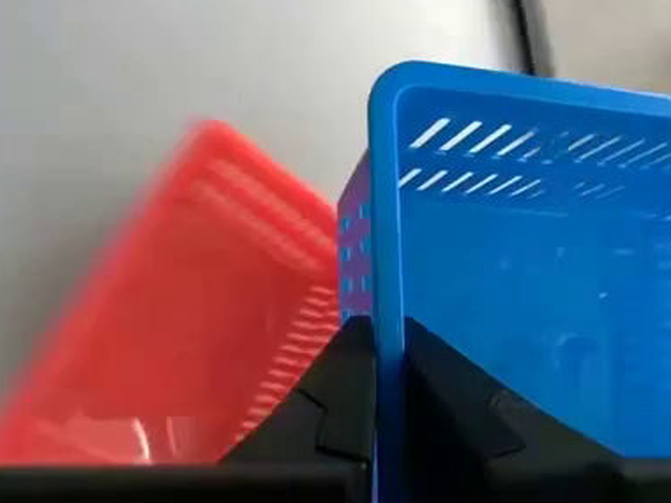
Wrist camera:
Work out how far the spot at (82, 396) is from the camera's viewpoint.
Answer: It's about 26.1 cm away.
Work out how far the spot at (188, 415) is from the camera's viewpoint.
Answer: It's about 28.4 cm away.
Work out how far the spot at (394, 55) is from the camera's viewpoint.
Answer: It's about 38.3 cm away.
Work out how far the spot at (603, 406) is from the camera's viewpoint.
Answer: It's about 18.3 cm away.
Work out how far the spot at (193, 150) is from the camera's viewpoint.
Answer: It's about 29.0 cm away.
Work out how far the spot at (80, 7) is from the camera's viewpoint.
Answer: It's about 29.1 cm away.
